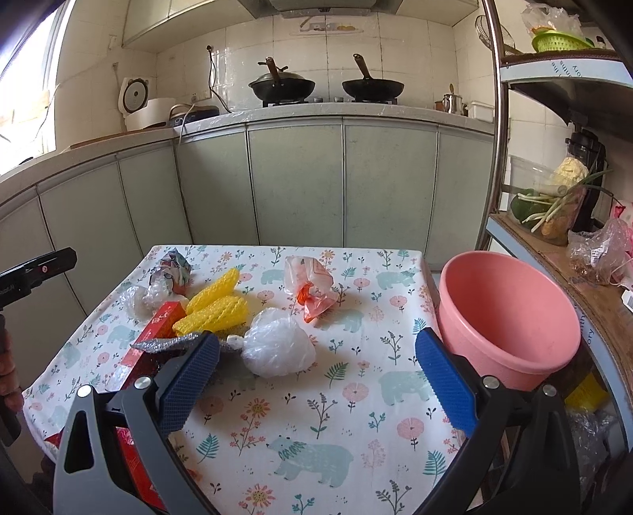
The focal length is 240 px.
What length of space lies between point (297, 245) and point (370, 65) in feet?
3.917

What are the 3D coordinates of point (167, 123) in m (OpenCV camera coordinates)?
(-0.740, -0.681, 0.888)

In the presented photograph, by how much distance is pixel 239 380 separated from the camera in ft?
0.687

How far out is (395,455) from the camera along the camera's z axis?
5.45 inches

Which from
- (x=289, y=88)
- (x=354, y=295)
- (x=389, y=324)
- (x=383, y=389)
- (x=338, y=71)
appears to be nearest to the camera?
(x=383, y=389)

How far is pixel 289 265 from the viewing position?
10.84 inches

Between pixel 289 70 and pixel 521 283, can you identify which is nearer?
pixel 521 283

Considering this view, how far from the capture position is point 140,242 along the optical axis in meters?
0.791

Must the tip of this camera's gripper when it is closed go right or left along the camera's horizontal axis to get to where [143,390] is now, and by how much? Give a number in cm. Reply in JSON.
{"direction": "left", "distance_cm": 5.9}

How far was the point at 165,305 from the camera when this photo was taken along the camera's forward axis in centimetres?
24.3

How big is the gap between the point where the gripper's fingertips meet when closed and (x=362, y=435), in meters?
0.113

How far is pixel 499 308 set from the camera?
0.325 m

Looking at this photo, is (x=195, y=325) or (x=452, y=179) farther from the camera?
(x=452, y=179)

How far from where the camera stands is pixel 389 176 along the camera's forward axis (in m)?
0.939

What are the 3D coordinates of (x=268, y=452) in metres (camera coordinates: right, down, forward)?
(-0.039, 0.151, 0.147)

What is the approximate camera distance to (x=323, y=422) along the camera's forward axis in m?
0.173

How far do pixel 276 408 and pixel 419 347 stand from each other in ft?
0.475

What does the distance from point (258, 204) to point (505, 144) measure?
97.0cm

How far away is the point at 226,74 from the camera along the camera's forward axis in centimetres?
118.3

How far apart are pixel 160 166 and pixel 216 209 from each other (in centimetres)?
35.6

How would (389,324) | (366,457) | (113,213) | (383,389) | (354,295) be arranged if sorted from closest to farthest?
(366,457)
(383,389)
(389,324)
(354,295)
(113,213)

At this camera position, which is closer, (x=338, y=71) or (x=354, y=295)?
(x=354, y=295)

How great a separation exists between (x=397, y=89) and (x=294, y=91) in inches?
19.73

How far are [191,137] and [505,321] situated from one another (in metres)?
1.264

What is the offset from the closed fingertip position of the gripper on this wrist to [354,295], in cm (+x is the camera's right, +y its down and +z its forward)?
(4.7, 0.7, 18.8)

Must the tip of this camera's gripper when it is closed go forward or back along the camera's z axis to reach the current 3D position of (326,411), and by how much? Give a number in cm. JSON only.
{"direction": "forward", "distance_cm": 5.2}

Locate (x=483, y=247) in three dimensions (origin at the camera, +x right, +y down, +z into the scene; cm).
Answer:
(45.1, -3.8, 55.2)
